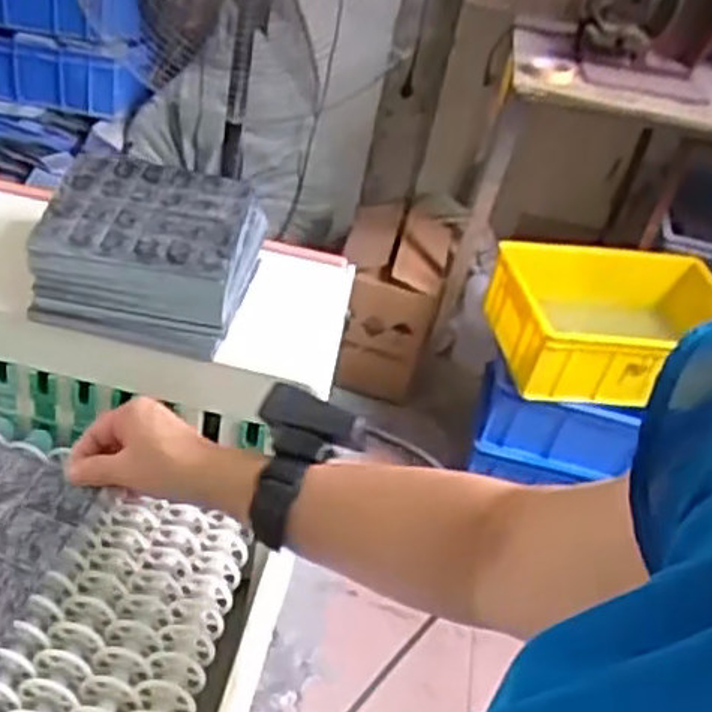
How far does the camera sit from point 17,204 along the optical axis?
869mm

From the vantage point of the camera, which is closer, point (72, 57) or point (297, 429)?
point (297, 429)

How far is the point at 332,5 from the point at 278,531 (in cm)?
155.9

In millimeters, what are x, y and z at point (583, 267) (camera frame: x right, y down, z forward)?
(469, -174, 2067)

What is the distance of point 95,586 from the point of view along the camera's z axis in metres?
0.640

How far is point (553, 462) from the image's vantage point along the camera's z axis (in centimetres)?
206.3

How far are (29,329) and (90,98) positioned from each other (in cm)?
223.2

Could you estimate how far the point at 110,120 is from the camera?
2.738 m

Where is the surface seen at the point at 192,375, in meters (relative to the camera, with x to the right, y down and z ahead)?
(-0.129, 0.016, 0.724)

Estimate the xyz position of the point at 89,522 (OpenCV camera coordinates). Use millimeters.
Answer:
(-206, 128, 691)

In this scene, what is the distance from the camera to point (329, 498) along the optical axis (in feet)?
1.872

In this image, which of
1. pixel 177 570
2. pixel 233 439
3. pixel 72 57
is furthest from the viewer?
pixel 72 57

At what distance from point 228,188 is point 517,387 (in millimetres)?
1316

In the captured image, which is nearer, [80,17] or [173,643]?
[173,643]

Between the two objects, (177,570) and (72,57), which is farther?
(72,57)

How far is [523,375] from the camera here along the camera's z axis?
6.550 ft

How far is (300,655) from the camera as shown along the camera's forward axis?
5.775ft

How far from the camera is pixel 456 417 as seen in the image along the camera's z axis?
2373mm

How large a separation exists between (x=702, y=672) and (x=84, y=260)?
545 millimetres

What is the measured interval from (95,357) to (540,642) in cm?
50.9

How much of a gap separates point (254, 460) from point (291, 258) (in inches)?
11.77

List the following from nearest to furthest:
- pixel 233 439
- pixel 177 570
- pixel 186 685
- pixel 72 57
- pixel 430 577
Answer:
pixel 430 577 → pixel 186 685 → pixel 177 570 → pixel 233 439 → pixel 72 57

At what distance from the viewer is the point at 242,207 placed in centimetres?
78.6
